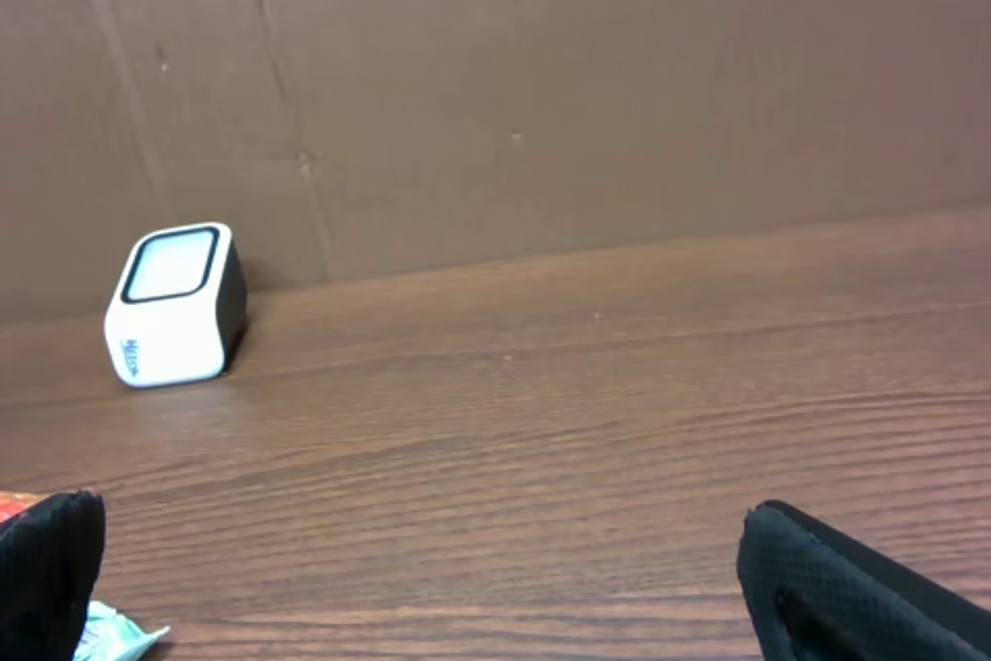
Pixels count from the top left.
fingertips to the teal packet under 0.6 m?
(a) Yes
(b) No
a
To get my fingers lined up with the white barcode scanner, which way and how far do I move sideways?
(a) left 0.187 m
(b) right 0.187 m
a
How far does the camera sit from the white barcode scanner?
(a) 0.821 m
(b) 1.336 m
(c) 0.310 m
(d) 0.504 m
d
